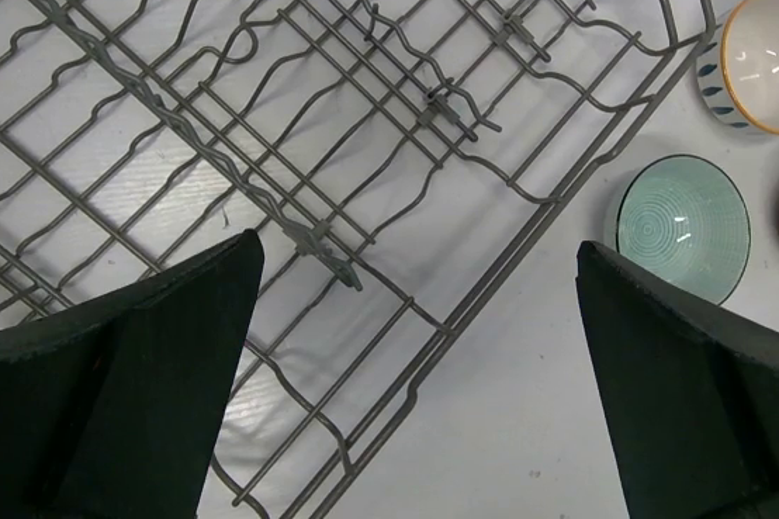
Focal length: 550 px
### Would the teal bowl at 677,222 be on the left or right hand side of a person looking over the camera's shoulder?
right

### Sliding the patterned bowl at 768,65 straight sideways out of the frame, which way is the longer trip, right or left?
left

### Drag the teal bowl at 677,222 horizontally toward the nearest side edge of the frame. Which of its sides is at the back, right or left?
left

